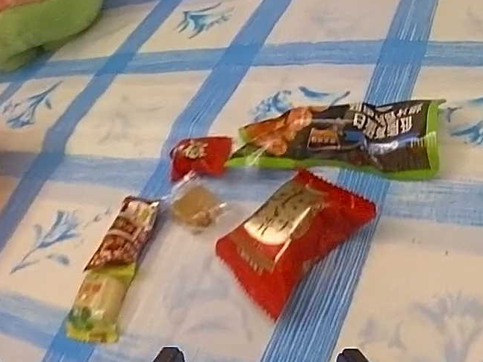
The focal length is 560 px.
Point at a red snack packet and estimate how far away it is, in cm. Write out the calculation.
Pixel: (308, 214)
Opposite edges: (241, 285), (337, 186)
Apparent size = sqrt((337 - 241)^2 + (285 - 186)^2) = 138 px
Physical size: about 6.0 cm
Depth = focal length * physical size / apparent size = 560 * 6.0 / 138 = 24.3 cm
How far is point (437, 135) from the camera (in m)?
0.25
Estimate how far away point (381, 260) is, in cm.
24.2
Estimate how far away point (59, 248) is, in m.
0.32
